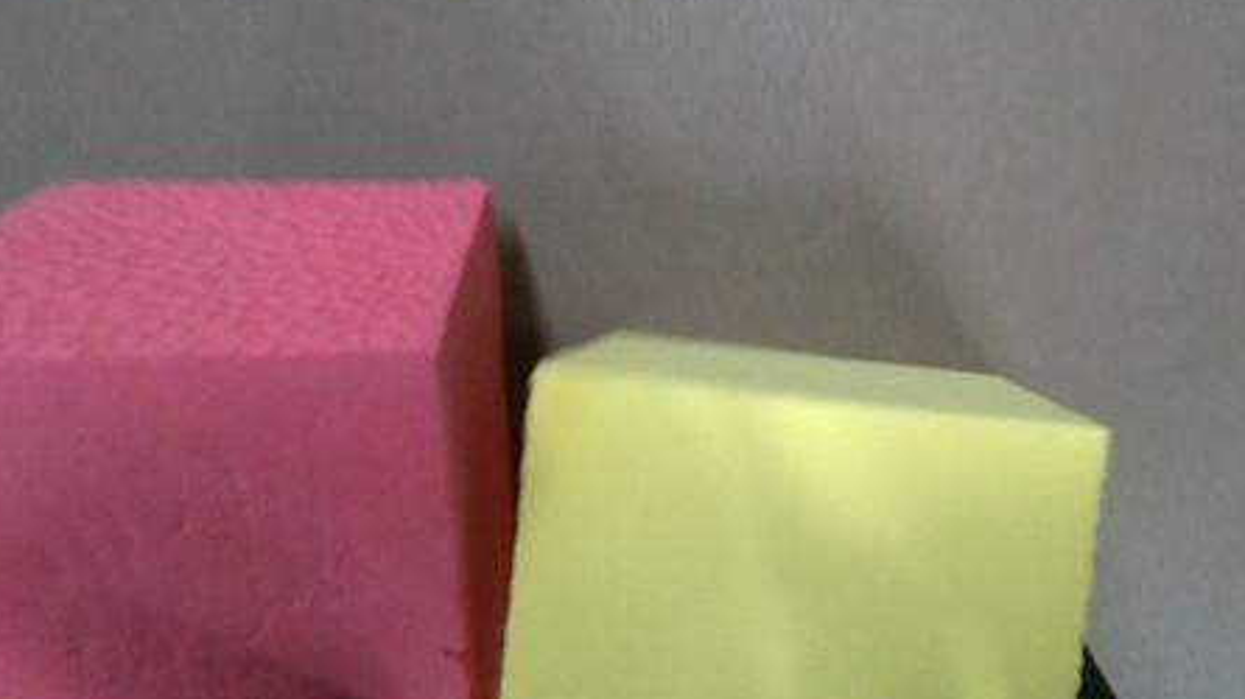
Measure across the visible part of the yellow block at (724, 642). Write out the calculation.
Physical size ≈ 6.2 cm
Endpoints: (510, 621), (1078, 679)
Size in the image = sqrt((1078 - 510)^2 + (679 - 621)^2) = 571 px
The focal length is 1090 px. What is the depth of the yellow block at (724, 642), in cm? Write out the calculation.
Depth = focal length * physical size / size in the image = 1090 * 6.2 / 571 = 11.8 cm
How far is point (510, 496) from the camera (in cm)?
15.9
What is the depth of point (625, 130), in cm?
17.4
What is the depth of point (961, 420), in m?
0.12
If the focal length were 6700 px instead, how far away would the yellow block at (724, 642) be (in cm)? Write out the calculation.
Depth = focal length * physical size / size in the image = 6700 * 6.2 / 571 = 72.7 cm
